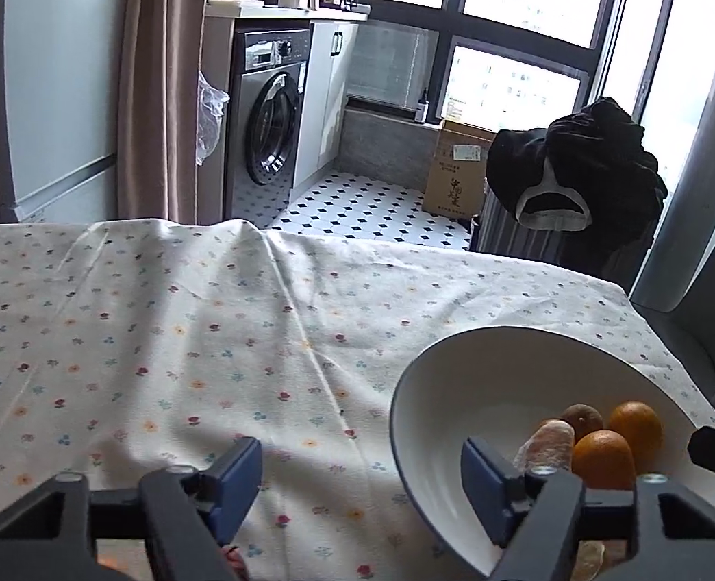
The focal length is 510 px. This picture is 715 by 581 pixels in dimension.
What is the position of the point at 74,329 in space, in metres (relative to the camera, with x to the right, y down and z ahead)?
(-0.193, 0.024, 0.309)

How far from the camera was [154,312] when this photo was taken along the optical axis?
1.068ft

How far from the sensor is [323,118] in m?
2.365

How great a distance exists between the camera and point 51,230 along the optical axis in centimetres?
41.8

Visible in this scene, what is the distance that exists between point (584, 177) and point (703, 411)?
826 mm

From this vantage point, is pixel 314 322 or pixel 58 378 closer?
pixel 58 378

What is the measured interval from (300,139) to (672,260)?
158.0 centimetres

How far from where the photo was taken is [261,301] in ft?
1.223

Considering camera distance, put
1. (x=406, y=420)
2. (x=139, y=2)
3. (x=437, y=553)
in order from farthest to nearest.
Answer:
(x=139, y=2)
(x=406, y=420)
(x=437, y=553)

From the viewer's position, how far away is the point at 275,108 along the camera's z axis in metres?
1.765

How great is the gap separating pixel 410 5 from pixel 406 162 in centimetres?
86.9

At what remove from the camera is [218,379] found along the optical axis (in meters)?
0.299

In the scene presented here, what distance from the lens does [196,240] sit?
414 mm

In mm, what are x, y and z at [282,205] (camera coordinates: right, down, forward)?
(-314, -359, 2105)

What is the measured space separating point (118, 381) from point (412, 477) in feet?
0.588

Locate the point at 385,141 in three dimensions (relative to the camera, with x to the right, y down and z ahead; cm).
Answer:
(15.1, -80.4, 266.7)

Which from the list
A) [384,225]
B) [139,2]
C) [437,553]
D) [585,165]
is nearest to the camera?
[437,553]

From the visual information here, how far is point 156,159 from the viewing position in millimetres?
1099

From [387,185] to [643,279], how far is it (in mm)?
1693

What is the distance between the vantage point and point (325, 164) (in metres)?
2.599

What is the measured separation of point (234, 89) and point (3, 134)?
87.2cm

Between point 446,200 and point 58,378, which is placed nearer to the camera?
point 58,378

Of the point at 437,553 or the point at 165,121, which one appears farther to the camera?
the point at 165,121
